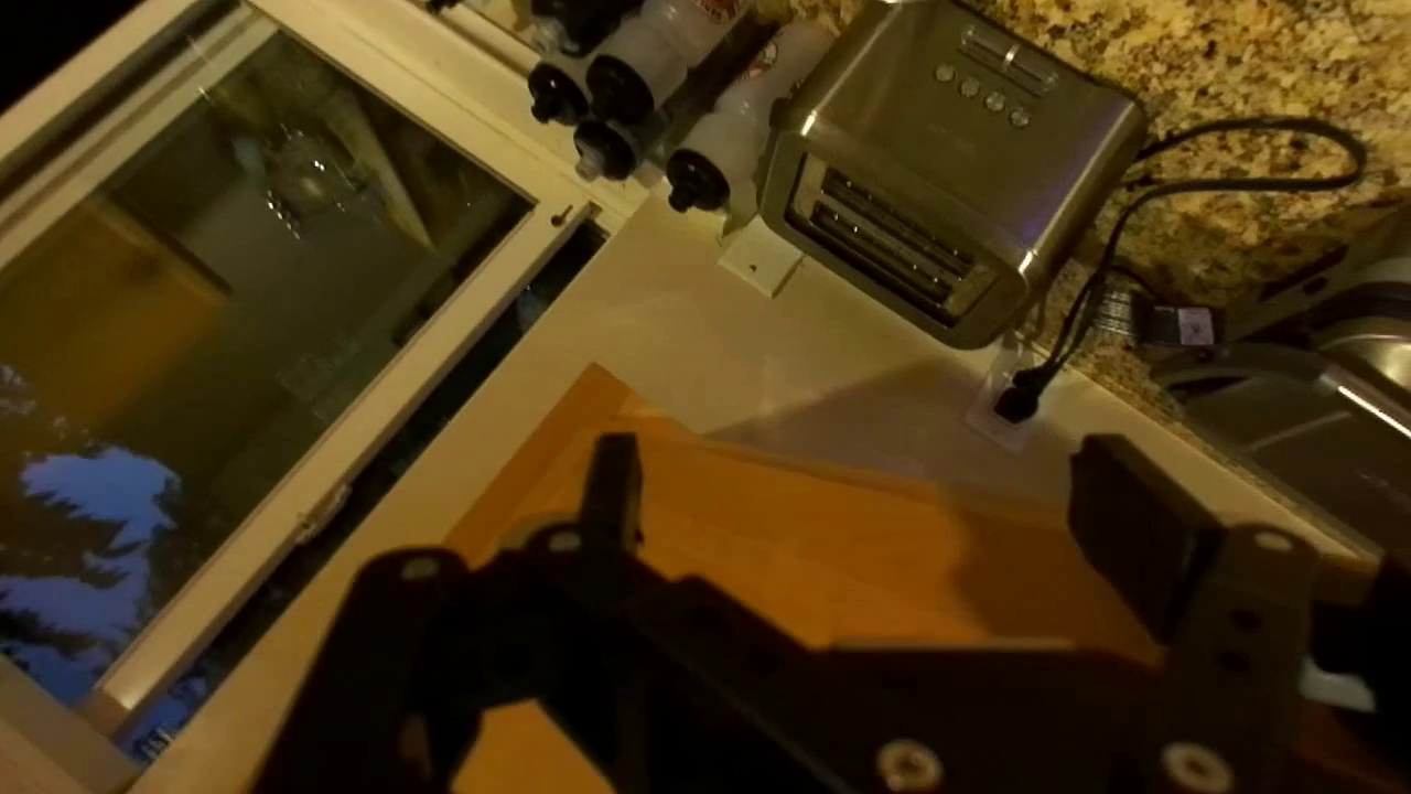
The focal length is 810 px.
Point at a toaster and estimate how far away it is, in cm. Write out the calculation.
Position in the image: (952, 145)
Edge pixels: (812, 72), (1075, 244)
Span in the image = sqrt((1075 - 812)^2 + (244 - 72)^2) = 314 px
True span ≈ 25.0 cm
Distance = focal length * true span / span in the image = 810 * 25.0 / 314 = 64.5 cm
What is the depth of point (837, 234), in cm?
74.7
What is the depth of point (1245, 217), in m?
0.702
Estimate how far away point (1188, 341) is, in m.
0.730
